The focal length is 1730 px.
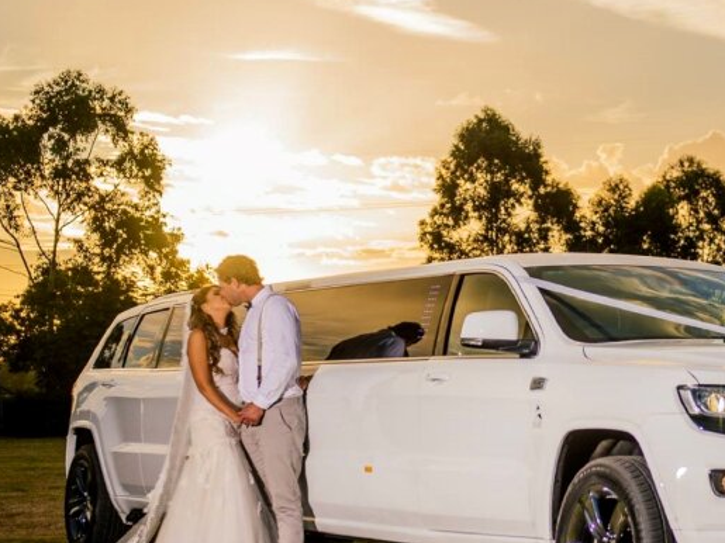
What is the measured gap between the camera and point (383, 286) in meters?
11.0

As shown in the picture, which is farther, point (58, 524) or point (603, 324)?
point (58, 524)

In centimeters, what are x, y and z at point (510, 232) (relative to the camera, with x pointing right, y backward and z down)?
(668, -7802, -175)

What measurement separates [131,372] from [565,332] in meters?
5.41

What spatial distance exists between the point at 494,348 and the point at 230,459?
277 cm

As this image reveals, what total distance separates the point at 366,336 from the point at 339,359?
0.29 m

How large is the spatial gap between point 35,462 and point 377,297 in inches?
859

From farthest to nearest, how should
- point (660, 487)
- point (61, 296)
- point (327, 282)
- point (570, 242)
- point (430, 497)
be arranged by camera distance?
point (570, 242) > point (61, 296) > point (327, 282) > point (430, 497) > point (660, 487)

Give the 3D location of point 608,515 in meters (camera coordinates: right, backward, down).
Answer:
(1.21, -8.49, 1.20)

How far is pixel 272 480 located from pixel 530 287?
8.02 feet

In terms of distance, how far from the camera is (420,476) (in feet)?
32.9

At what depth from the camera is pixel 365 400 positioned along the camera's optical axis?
10.6 meters

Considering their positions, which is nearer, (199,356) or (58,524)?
(199,356)

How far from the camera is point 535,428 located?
29.7ft

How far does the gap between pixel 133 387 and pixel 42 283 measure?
139ft

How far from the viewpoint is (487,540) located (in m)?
9.49

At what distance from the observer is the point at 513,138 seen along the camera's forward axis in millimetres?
78534

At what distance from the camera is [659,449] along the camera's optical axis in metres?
8.10

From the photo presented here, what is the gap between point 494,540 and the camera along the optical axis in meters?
9.44

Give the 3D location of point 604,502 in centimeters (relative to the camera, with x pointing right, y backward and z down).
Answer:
(119, -849, 114)

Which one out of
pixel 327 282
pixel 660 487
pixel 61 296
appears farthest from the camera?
pixel 61 296

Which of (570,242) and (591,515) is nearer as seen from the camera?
(591,515)

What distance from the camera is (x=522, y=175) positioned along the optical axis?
78.5 meters
